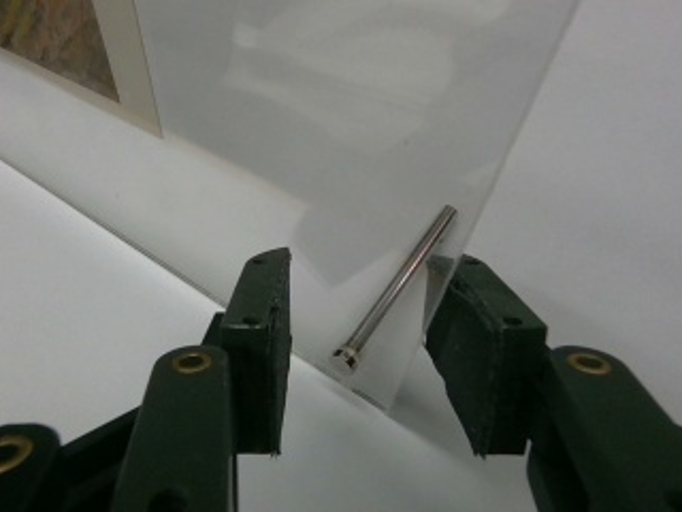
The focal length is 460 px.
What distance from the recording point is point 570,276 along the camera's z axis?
0.144 meters

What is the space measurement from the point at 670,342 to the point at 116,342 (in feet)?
0.524

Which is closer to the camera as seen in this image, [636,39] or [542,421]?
[542,421]

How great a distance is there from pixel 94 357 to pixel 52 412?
0.018 meters

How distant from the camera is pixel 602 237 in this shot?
0.496 ft

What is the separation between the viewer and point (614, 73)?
0.192 m

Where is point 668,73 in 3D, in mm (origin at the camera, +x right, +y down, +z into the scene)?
(132, -74, 191)

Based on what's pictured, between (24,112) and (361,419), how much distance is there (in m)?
0.188

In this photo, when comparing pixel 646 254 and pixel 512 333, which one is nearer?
pixel 512 333

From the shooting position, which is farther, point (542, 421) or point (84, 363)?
point (84, 363)

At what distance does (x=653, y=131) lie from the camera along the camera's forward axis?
0.175 m

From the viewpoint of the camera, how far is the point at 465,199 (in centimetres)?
16.4

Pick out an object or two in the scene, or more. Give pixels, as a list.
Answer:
- matching slim steel pin [397, 286]

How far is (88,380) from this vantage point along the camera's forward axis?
0.428 ft

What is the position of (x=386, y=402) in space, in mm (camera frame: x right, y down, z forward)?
(12, 39, 124)

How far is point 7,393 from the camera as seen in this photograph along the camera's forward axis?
129 millimetres

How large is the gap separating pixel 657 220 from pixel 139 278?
16.9 cm

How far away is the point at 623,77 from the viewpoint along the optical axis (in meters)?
0.191
